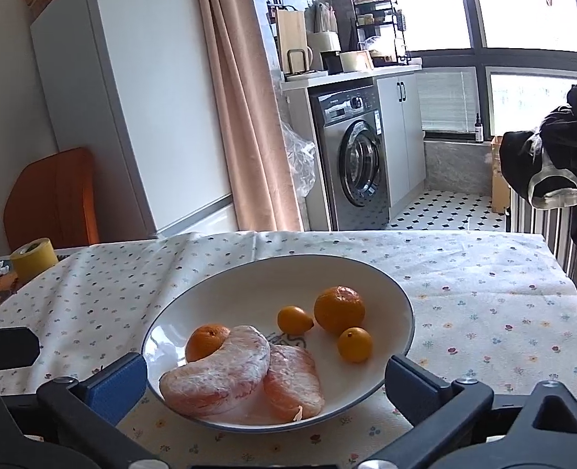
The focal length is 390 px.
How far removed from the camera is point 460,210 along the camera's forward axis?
7.595 feet

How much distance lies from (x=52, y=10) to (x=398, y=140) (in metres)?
1.955

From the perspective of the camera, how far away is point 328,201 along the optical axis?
5.743 ft

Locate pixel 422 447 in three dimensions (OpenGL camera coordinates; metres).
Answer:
(0.025, -0.038, -0.061)

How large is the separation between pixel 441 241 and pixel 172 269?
1.070 feet

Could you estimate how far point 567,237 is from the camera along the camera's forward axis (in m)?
0.946

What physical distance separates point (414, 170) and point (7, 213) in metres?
2.342

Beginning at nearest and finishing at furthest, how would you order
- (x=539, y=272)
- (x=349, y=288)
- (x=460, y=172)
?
(x=349, y=288) → (x=539, y=272) → (x=460, y=172)

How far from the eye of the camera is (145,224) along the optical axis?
108.8 centimetres

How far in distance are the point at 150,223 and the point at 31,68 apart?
826mm

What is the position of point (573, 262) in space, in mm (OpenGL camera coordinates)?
(871, -66, -953)

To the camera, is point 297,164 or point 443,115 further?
point 443,115

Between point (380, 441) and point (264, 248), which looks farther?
point (264, 248)

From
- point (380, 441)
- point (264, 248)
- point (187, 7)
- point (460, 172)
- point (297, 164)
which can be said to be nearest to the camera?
point (380, 441)

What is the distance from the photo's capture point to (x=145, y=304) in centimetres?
41.1

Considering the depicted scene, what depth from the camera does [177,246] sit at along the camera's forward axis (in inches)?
21.83

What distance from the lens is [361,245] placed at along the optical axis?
46.4 cm

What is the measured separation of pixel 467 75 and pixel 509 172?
1.729 m

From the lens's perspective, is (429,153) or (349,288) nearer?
(349,288)

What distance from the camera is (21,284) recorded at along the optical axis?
540mm

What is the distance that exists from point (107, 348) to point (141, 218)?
2.622ft

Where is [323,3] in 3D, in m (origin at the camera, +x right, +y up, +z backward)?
(0.272, 1.680, -2.471)

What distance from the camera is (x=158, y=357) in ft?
0.901
